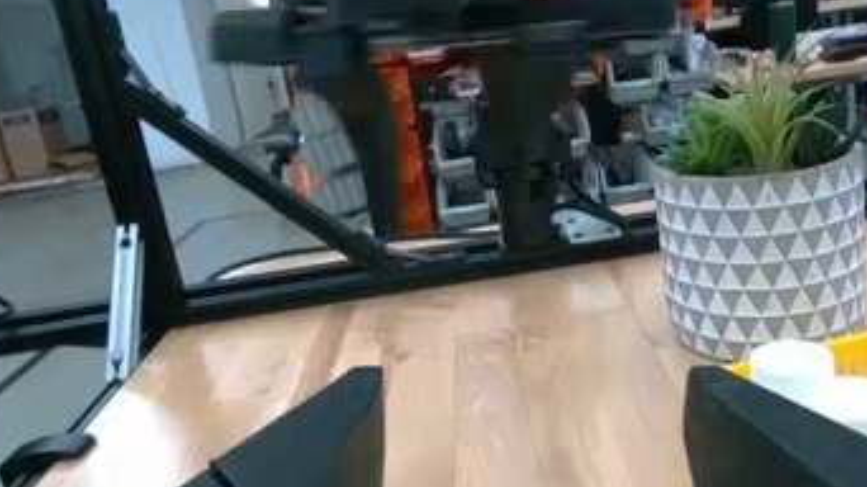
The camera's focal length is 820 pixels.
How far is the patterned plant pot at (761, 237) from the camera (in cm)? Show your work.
Actual size ~ 12.6 cm
Edge pixels: (664, 267), (866, 246)
Size in pixels = sqrt((866 - 664)**2 + (267 - 246)**2) = 203 px
Depth = focal length * actual size / size in pixels = 820 * 12.6 / 203 = 50.9 cm
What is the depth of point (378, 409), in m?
0.10
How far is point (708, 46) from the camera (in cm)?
223.9
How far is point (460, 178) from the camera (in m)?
2.46
